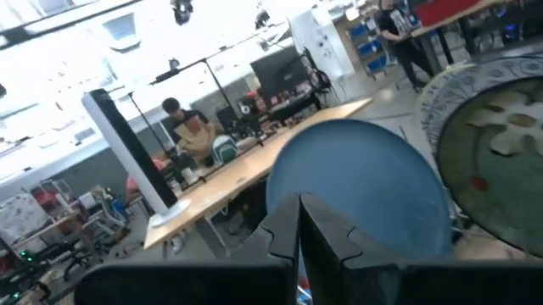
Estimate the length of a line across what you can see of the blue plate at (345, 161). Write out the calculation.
Physical size ≈ 25.7 cm
Edges: (279, 153), (448, 210)
Size in pixels = √((448 − 279)² + (210 − 153)²) = 178 px
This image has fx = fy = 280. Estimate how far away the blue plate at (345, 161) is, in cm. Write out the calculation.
Distance from the camera = focal length × physical size ÷ size in pixels = 280 × 25.7 ÷ 178 = 40.4 cm
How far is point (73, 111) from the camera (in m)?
4.032
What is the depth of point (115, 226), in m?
4.357
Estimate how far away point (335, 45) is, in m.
4.995
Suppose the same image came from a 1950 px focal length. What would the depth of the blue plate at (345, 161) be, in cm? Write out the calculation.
Distance from the camera = focal length × physical size ÷ size in pixels = 1950 × 25.7 ÷ 178 = 281.5 cm
